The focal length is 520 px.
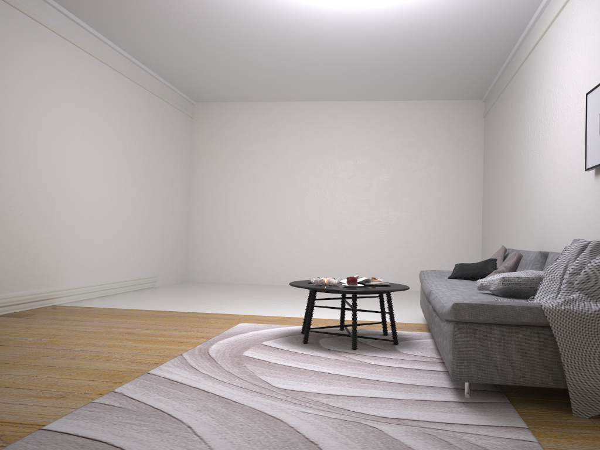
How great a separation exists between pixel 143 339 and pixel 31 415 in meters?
1.68

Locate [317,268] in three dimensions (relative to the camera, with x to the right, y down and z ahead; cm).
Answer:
(-5, 74, 894)

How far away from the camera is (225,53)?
6804 mm

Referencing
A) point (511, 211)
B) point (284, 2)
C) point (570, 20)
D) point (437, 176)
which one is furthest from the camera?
point (437, 176)

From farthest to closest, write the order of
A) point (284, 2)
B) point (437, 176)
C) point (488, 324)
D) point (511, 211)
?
point (437, 176) → point (511, 211) → point (284, 2) → point (488, 324)

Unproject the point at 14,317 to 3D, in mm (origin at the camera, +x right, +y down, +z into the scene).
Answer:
(-2793, 838, 4741)

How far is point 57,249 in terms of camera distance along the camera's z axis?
5.65 metres

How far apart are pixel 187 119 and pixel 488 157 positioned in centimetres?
512

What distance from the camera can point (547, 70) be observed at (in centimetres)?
507

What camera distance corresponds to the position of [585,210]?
3.97 meters

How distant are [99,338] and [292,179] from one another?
557 cm

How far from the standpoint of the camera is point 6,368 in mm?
2949

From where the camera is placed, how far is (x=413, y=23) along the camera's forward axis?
18.8ft

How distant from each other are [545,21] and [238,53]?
3707 millimetres

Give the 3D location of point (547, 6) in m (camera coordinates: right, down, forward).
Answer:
(2.24, -2.16, 5.12)

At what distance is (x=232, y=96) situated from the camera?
8.87 m

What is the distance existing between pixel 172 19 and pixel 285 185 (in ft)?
12.4

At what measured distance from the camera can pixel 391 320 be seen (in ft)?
12.8

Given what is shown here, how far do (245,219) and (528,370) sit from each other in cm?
708

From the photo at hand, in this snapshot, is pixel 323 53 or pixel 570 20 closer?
pixel 570 20

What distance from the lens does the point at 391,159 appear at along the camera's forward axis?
882cm

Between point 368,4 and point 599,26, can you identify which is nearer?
point 599,26
